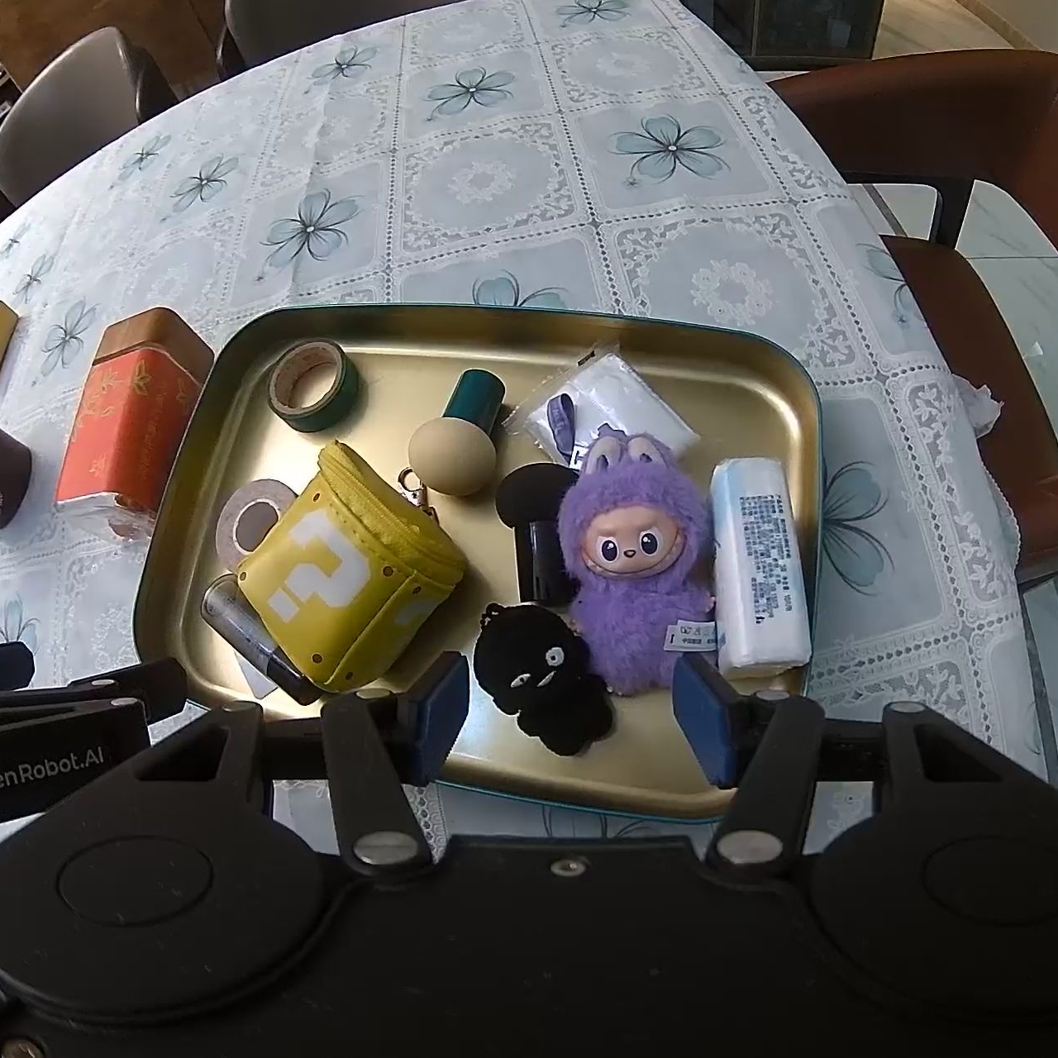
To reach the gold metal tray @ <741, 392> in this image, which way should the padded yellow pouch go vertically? Up
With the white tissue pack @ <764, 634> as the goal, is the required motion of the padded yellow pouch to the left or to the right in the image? Right
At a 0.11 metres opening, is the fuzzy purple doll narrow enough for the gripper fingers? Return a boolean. True
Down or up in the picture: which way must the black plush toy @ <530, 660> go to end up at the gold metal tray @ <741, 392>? Up
